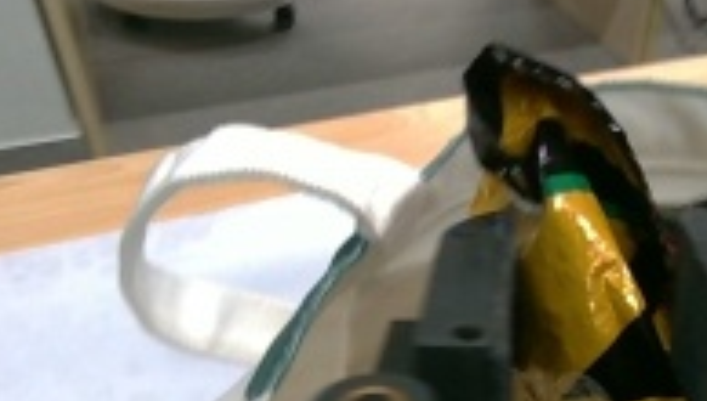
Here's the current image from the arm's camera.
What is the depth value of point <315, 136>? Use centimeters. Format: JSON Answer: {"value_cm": 49.2}
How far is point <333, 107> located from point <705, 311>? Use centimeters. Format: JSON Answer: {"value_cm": 158.2}
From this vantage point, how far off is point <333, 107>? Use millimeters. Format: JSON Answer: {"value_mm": 1650}
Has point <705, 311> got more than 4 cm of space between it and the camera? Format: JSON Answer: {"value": true}
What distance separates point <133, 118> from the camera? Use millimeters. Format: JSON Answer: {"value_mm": 1640}
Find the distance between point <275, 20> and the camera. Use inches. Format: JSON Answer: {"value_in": 76.5}
